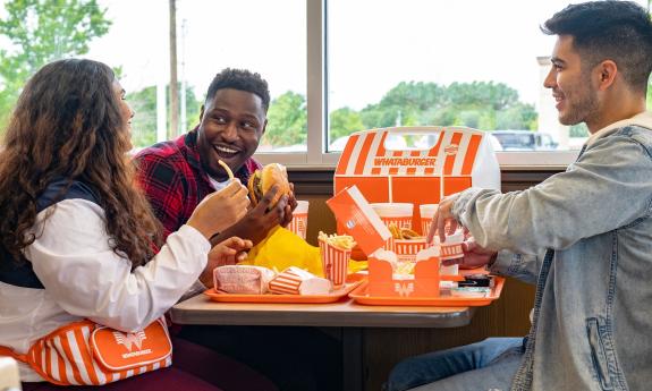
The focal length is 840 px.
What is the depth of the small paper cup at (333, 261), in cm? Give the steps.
Edges: (327, 240), (334, 288)
Actual span ~ 11.1 cm
Apparent span = sqrt((334 - 327)**2 + (288 - 240)**2) = 49 px
Distance = focal length * actual span / apparent span = 840 * 11.1 / 49 = 190.3 cm
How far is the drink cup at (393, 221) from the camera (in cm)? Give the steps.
Edges: (395, 203), (395, 253)
Actual span ~ 14.2 cm
Apparent span = 253 - 203 = 50 px
Distance = focal length * actual span / apparent span = 840 * 14.2 / 50 = 238.6 cm
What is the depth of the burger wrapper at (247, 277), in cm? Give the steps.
Edges: (213, 275), (273, 277)
Actual span ~ 13.1 cm
Apparent span = sqrt((273 - 213)**2 + (277 - 275)**2) = 60 px
Distance = focal length * actual span / apparent span = 840 * 13.1 / 60 = 183.4 cm
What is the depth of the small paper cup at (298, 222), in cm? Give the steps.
Edges: (305, 200), (301, 238)
Actual span ~ 11.4 cm
Apparent span = sqrt((305 - 301)**2 + (238 - 200)**2) = 38 px
Distance = focal length * actual span / apparent span = 840 * 11.4 / 38 = 252.0 cm
